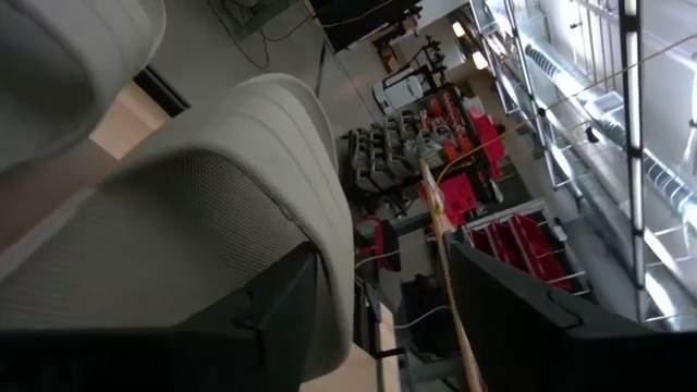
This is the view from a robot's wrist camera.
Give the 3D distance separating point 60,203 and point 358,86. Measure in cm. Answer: 551 cm
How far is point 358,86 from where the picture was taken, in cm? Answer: 537 cm
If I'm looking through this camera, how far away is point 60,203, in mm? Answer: 139 mm
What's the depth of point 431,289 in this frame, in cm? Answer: 254 cm
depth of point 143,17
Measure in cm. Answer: 15 cm
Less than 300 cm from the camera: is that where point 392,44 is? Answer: No
